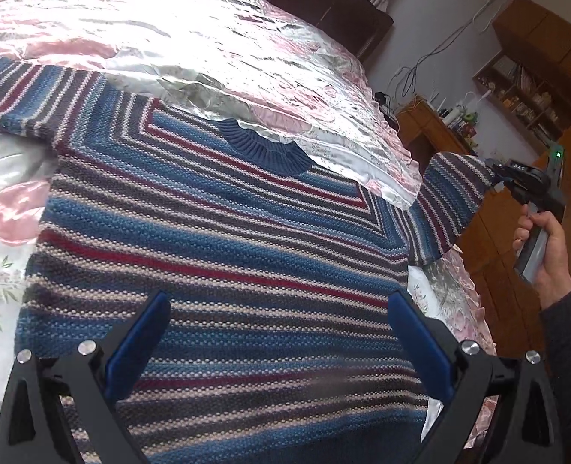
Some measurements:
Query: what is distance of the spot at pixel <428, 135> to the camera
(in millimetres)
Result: That's 1858 mm.
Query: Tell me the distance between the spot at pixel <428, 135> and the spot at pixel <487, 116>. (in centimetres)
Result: approx 87.3 cm
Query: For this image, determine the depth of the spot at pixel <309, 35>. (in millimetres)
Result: It's about 1118 mm away.
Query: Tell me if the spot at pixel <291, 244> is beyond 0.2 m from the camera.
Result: yes
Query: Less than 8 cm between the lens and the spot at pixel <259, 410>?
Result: no
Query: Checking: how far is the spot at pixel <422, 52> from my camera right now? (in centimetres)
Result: The camera is 161.4 cm from the spot at pixel <422, 52>.
